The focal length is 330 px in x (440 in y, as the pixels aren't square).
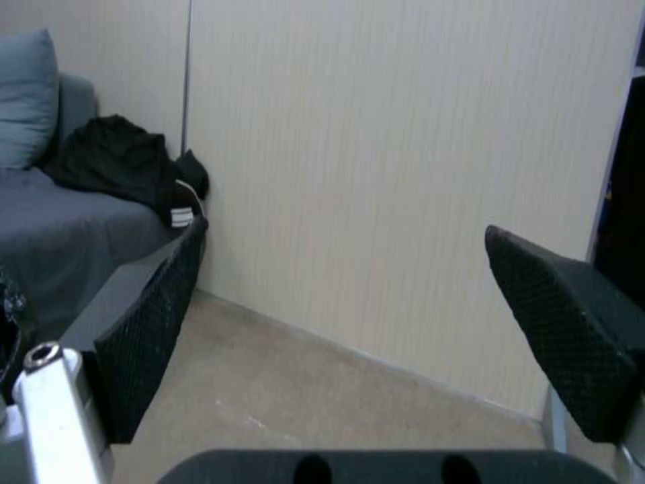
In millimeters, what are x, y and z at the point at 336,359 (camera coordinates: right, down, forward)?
(39, 276, 1040)

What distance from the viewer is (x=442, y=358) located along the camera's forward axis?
1.02m

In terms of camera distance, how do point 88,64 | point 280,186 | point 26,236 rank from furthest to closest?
point 88,64 > point 280,186 > point 26,236

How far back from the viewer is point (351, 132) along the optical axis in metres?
1.03

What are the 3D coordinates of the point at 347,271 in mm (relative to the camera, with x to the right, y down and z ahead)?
(76, 71, 1081)

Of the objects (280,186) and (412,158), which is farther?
(280,186)

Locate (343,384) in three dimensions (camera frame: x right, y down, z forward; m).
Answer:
(0.057, 0.303, 0.945)

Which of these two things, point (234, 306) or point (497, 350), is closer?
point (497, 350)

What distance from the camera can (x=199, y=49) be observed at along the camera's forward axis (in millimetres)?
1149

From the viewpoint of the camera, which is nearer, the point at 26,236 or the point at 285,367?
the point at 26,236

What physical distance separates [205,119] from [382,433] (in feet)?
3.14

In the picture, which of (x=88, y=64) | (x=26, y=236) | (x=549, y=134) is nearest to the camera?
(x=26, y=236)

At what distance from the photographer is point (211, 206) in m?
1.21

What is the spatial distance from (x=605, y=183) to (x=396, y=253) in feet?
1.83

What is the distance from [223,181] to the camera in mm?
1182

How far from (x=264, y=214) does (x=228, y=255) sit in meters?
0.19

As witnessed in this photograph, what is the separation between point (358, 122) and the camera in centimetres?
101.6

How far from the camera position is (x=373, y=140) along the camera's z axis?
1009 mm

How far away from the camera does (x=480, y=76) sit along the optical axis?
904mm

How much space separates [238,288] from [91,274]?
0.50 metres

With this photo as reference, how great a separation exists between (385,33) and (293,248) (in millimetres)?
579

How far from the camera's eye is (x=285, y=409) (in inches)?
32.24

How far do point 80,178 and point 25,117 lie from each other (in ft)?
1.05
